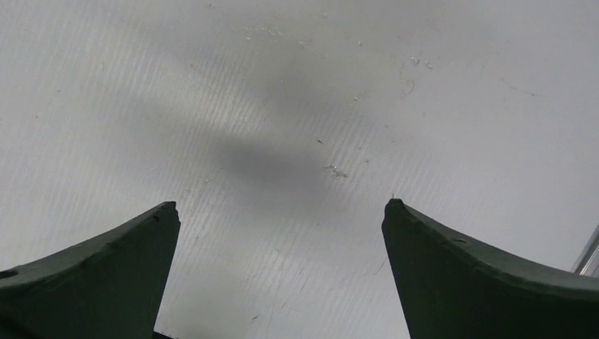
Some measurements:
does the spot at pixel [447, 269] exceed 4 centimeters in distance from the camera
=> yes
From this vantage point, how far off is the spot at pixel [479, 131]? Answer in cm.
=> Maybe 25.6 centimeters.
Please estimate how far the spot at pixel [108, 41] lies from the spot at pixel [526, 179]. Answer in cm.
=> That's roughly 31.0 centimeters.
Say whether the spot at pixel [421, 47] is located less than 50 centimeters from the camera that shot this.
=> yes
